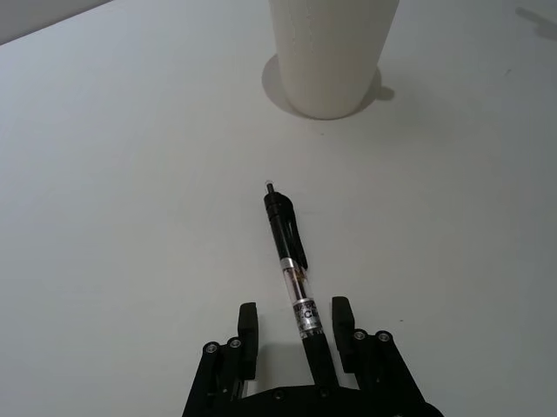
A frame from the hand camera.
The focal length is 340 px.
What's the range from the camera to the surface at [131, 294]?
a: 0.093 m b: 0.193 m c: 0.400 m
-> b
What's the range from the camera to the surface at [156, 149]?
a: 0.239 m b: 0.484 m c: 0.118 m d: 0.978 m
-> a
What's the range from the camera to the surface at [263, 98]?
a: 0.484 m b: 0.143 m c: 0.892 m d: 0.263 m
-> d
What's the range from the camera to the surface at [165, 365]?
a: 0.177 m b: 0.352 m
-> a
